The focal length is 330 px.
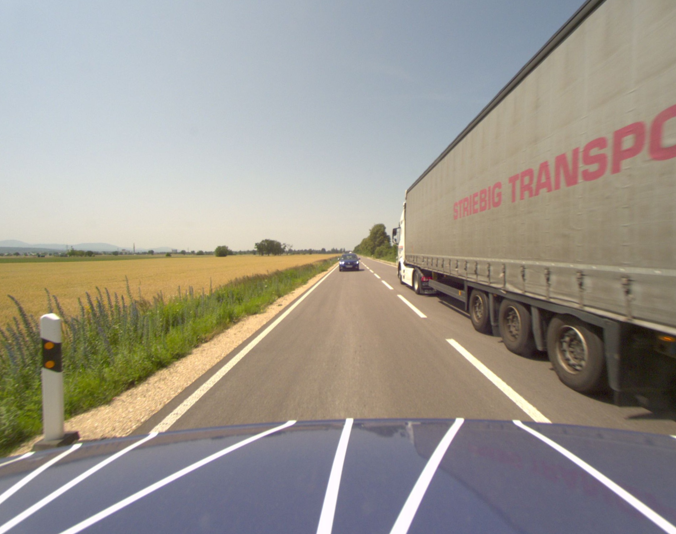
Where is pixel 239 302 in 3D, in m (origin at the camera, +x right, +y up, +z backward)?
(-3.24, -1.16, -11.11)

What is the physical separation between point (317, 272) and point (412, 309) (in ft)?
61.5

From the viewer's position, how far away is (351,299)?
470 inches

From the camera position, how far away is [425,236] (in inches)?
390

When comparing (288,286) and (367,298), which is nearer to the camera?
(367,298)

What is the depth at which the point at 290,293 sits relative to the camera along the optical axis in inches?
576

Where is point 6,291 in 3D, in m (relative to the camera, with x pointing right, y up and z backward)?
(-19.26, -1.41, -19.93)

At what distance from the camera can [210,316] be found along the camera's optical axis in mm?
8643

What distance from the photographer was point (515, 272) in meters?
4.54

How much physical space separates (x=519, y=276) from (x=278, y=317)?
614 cm

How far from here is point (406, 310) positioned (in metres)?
9.26

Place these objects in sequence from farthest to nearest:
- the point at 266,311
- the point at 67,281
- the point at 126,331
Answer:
1. the point at 67,281
2. the point at 266,311
3. the point at 126,331

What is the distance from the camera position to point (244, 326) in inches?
335

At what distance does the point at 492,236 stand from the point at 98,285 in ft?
85.8

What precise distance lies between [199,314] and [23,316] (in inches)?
312

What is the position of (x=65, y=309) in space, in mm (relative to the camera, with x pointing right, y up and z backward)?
(-10348, -1598, -12946)

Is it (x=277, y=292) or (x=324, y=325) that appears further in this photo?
(x=277, y=292)

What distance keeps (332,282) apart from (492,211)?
44.6 ft

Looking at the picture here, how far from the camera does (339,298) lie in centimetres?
1212

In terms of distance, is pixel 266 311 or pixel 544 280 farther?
pixel 266 311

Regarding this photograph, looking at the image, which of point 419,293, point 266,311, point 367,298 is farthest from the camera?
point 367,298

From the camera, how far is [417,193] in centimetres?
1116

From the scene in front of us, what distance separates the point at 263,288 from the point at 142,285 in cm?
1478
